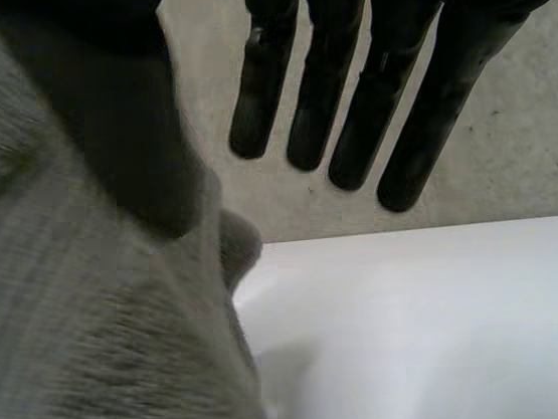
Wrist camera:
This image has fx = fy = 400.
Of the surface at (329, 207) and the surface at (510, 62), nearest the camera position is the surface at (510, 62).
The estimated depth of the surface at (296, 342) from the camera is 39.4 cm.
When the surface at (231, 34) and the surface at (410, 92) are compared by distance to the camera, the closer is the surface at (410, 92).
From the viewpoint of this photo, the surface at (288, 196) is 84.4 cm away.
